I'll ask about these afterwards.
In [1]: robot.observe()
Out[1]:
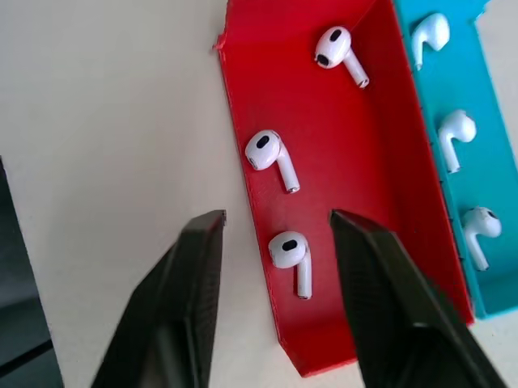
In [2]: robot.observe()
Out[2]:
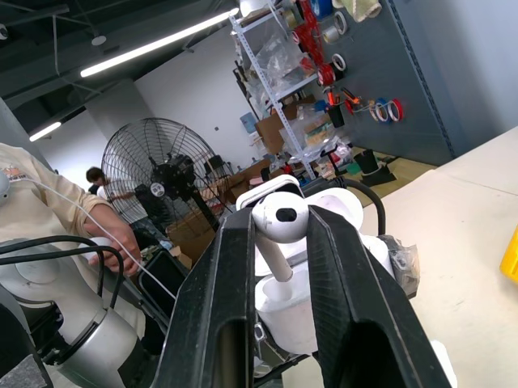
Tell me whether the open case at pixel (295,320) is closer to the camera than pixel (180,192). yes
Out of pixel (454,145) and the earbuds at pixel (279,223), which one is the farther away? Pixel (454,145) is farther.
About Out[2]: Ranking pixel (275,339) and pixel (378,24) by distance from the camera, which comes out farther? Pixel (378,24) is the more distant one.
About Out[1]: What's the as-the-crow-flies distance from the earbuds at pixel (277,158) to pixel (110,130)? That's roughly 86mm.
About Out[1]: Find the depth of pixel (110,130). Roughly 161mm from the viewpoint.
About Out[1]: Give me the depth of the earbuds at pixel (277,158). Roughly 163mm from the viewpoint.
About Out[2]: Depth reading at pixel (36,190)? Pixel (36,190) sits about 849mm away.
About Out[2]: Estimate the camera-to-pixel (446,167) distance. Pixel (446,167) sits about 667mm away.
